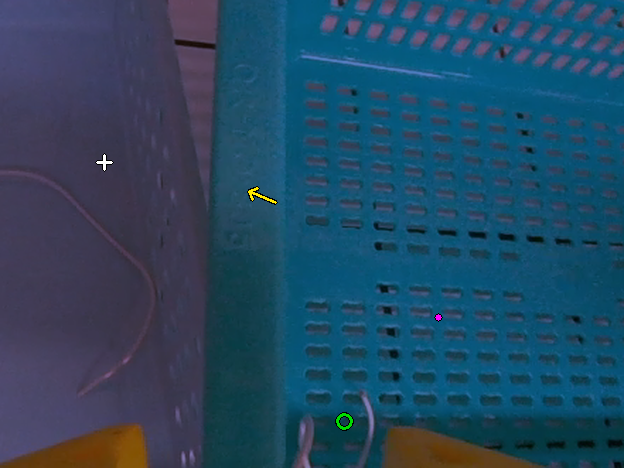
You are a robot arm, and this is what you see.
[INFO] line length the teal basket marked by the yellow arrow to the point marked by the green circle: 5.0 inches.
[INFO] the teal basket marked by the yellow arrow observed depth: 5.1 inches.
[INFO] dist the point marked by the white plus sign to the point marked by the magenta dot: 6.3 inches.
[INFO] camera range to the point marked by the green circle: 8.6 inches.
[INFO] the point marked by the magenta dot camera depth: 9.9 inches.
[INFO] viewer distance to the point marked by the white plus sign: 9.3 inches.
